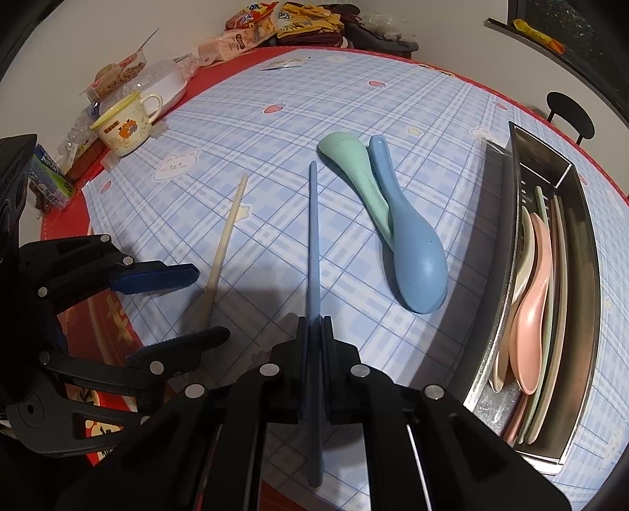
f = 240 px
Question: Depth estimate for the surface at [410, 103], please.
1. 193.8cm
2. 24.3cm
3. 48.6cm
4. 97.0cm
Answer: 2

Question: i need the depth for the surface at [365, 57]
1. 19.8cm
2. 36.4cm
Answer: 2

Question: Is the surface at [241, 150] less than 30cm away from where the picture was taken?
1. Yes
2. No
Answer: 1

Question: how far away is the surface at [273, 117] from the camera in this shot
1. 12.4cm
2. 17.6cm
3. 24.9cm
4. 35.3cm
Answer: 3

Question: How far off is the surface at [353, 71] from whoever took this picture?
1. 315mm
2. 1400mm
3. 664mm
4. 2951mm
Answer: 1

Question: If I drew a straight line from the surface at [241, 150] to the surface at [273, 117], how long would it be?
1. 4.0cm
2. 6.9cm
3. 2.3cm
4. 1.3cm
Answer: 2

